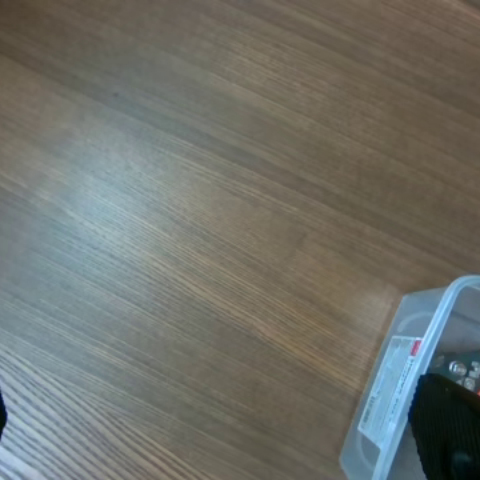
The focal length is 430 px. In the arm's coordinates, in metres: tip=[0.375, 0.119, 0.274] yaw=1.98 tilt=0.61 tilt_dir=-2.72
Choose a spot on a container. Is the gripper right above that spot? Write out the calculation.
Container: at (470, 315)
Where the gripper would land: (212, 329)
Error right in the picture ~ 0.224 m
Error up in the picture ~ 0.014 m
Picture right, in the arm's axes = (cos(yaw), sin(yaw)) = (cos(1.98), sin(1.98)) = (-0.398, 0.917)
Picture up, in the arm's axes = (-sin(yaw), cos(yaw)) = (-0.917, -0.398)
Move = error right * picture right + error up * picture up = 0.224 * (-0.398, 0.917) + 0.014 * (-0.917, -0.398) = (-0.102, 0.200) m
Goal = tip + move = (0.375, 0.119) + (-0.102, 0.200) = (0.273, 0.319) m
Length of the move = sqrt((-0.102)**2 + 0.200**2) = 0.225 m
Lined up (within 0.02 m)? 0.225 >= 0.02, so no
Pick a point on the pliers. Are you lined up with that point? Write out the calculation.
Pliers: at (475, 368)
Where the gripper would land: (212, 329)
Error right in the picture ~ 0.219 m
Error up in the picture ~ -0.030 m
Picture right, in the arm's axes = (cos(yaw), sin(yaw)) = (cos(1.98), sin(1.98)) = (-0.398, 0.917)
Picture up, in the arm's axes = (-sin(yaw), cos(yaw)) = (-0.917, -0.398)
Move = error right * picture right + error up * picture up = 0.219 * (-0.398, 0.917) + (-0.030) * (-0.917, -0.398) = (-0.060, 0.213) m
Goal = tip + move = (0.375, 0.119) + (-0.060, 0.213) = (0.315, 0.332) m
Length of the move = sqrt((-0.060)**2 + 0.213**2) = 0.221 m
Lined up (within 0.02 m)? 0.221 >= 0.02, so no
